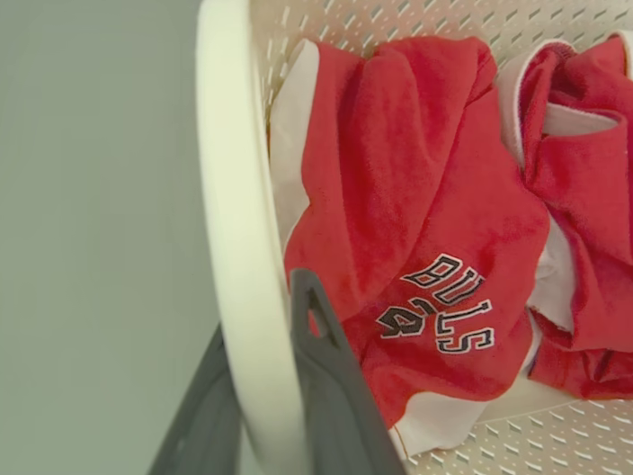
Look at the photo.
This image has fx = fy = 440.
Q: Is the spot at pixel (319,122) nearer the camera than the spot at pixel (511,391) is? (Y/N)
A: Y
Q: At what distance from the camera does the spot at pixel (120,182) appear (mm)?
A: 216 mm
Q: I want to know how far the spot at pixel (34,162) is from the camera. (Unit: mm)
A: 209 mm
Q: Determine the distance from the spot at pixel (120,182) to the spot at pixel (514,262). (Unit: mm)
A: 184 mm
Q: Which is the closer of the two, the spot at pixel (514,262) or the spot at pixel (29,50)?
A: The spot at pixel (514,262)
